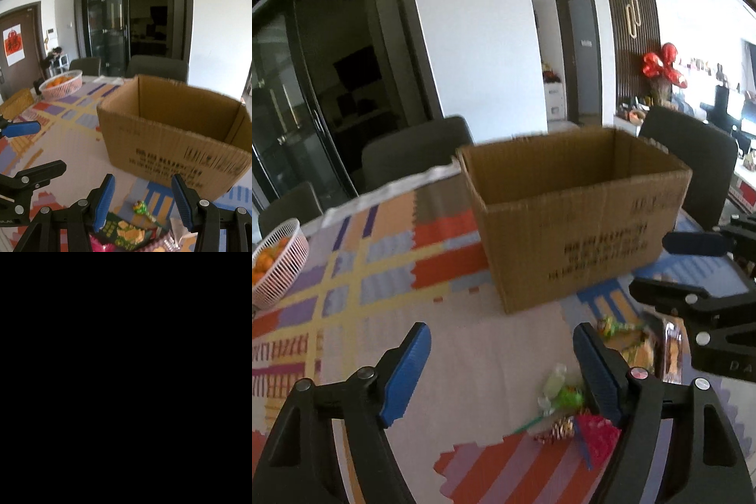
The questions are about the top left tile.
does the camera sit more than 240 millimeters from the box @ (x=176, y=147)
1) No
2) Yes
1)
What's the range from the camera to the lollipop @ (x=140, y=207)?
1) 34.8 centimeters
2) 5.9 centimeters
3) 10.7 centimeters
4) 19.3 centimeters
4)
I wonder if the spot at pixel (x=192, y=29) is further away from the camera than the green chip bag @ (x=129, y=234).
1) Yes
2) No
1)
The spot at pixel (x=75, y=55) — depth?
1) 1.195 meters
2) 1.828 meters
2)
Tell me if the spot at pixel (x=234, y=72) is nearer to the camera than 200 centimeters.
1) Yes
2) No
1)
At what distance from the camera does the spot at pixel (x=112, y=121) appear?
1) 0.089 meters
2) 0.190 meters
2)
